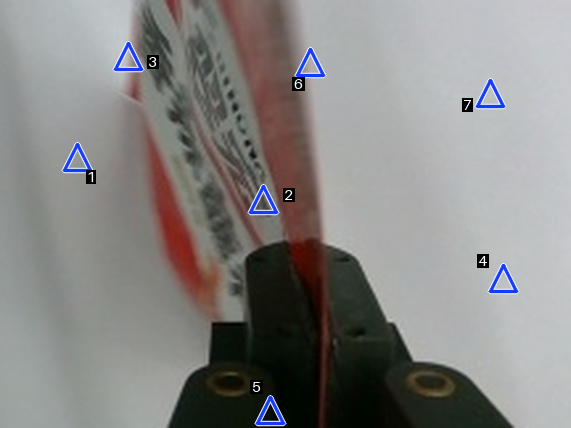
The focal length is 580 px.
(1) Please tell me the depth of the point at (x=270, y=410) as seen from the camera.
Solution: 6.6 cm
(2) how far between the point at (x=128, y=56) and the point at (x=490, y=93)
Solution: 19.8 cm
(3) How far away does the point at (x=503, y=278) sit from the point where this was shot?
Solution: 31.1 cm
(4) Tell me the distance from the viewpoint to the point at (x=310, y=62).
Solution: 31.0 cm
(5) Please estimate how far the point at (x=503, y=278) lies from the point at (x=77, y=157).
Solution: 22.6 cm
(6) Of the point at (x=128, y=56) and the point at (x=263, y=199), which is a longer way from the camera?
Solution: the point at (x=128, y=56)
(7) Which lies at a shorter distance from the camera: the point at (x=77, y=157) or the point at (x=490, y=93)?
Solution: the point at (x=77, y=157)
